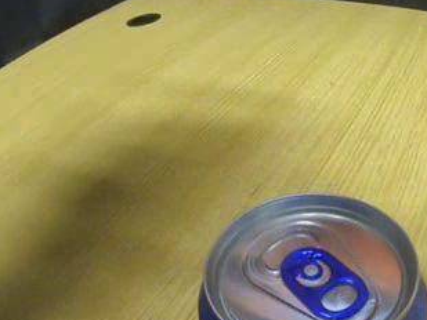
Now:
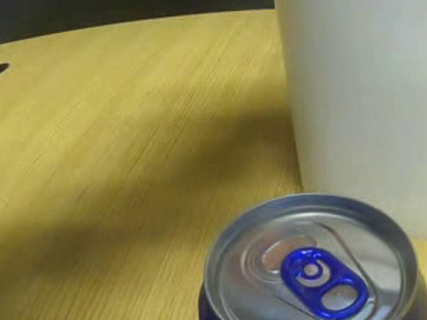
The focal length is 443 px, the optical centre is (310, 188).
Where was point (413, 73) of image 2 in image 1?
out of view
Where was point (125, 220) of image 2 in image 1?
hidden
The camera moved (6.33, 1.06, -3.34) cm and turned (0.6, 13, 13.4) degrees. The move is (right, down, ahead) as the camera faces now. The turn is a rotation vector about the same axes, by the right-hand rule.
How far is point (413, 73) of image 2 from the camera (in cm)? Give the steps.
Match in image 1: out of view, so can't triangulate
Depth: about 17.6 cm
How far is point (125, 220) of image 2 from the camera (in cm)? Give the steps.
Match in image 1: hidden, so can't triangulate
Depth: about 27.9 cm
